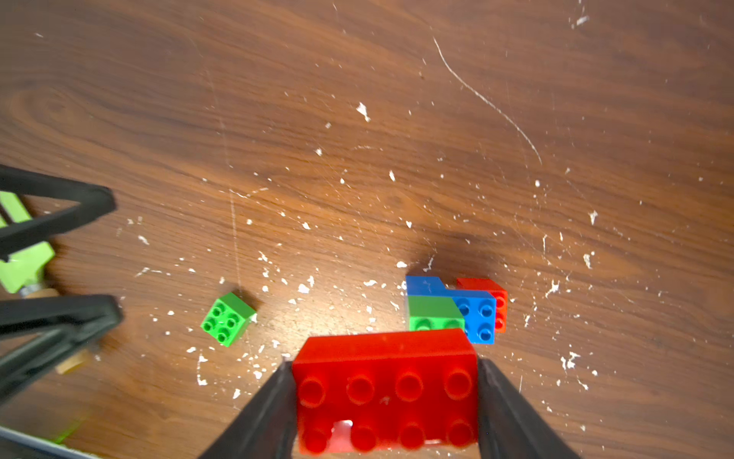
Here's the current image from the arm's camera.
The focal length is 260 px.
Prompt: Is the fingertip distance to the partly built giraffe seen at (452,310) shorter than 4 centimeters? (Y/N)
Response: N

Prompt: Estimate depth: the long red lego brick seen at (385,381).
Response: 8.1 centimeters

